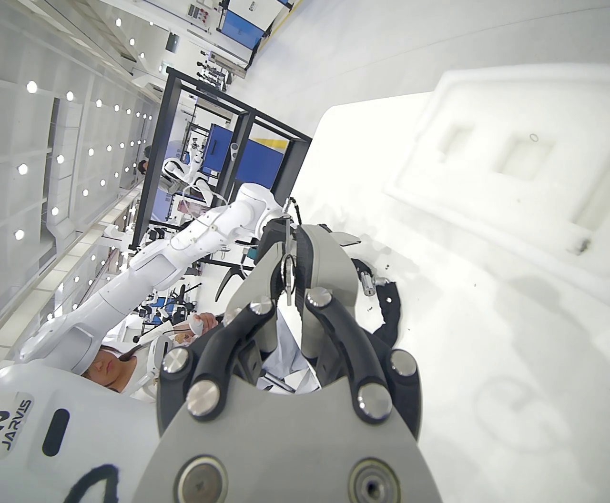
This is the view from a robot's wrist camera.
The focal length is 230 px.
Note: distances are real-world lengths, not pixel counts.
Give me the direct distance from point [311, 92] to point [134, 47]. No need to be exact. Spell it out.

five hundred twenty-five centimetres

Give me the direct distance from point [132, 478] to point [503, 206]. No need to be exact. Spell it out.

sixty centimetres

Give me the direct distance from point [115, 267] to point [459, 161]. No need to be exact. Spell it out.

seven hundred nine centimetres

Ranking point [306, 17] and point [503, 206] by distance from the camera, which comes out farther?

point [306, 17]

Which of point [459, 161] or point [311, 92] is the shorter distance from the camera?

point [459, 161]

Compute the depth of point [132, 478] in camera coordinates. No need to be exact. Spell it out.

twenty-nine centimetres

How far back from the lens is point [134, 47]? No need to be exact. Spell it out.

four hundred seventy-five centimetres

Let me know the depth of point [115, 267]. No need to be exact. Spell it out.

five hundred fifty-nine centimetres

